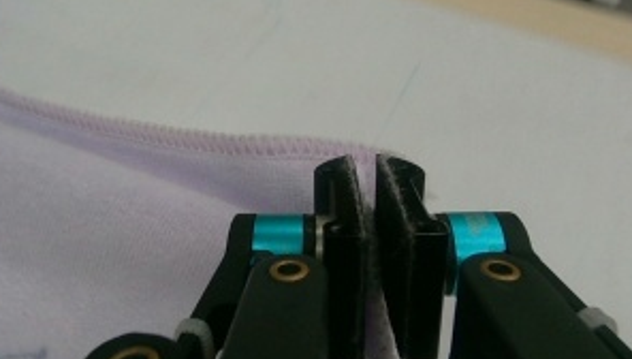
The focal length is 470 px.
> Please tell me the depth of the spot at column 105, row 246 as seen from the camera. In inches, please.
roughly 5.9 in
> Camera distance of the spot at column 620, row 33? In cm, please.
roughly 26.1 cm
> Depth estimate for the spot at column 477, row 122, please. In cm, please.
roughly 18.8 cm
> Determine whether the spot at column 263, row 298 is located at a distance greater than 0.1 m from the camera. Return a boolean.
false
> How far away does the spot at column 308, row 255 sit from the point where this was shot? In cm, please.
roughly 8.1 cm
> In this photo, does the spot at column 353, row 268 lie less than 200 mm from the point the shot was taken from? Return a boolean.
true
